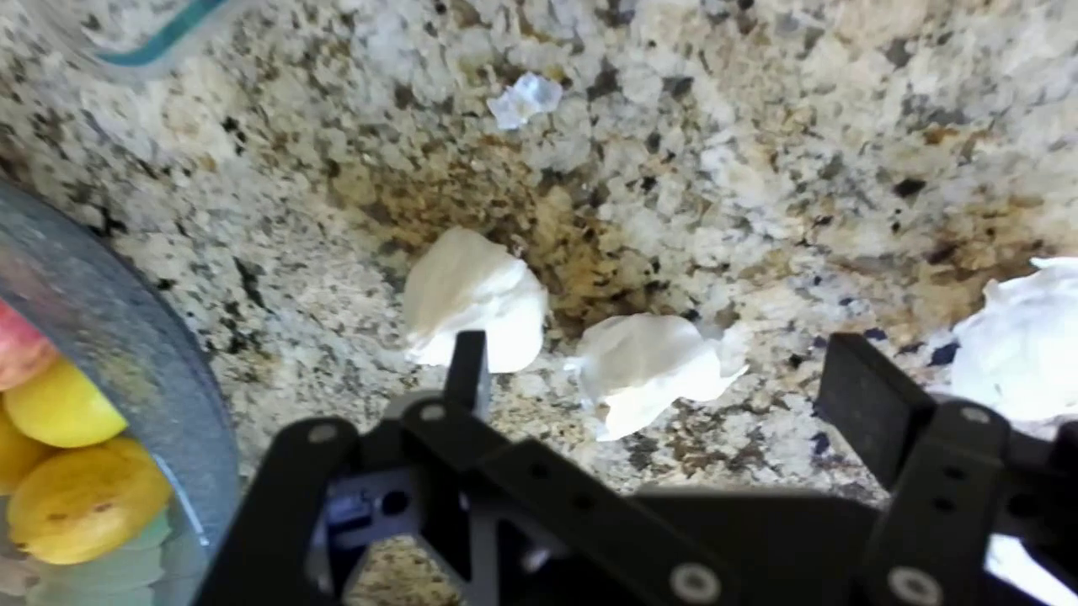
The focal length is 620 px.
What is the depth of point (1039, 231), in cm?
20.6
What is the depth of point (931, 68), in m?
0.190
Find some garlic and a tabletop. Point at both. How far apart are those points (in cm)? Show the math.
Garlic: pixel (644, 370), depth: about 22.6 cm
Tabletop: pixel (799, 169), depth: about 21.4 cm
Offset in the image plane: about 8.8 cm
Depth offset = 22.6 - 21.4 = 1.2 cm
Straight-line distance = sqrt(offset in the image plane^2 + depth offset^2) = sqrt(8.8^2 + 1.2^2) = 8.9 cm
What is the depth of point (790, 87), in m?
0.202
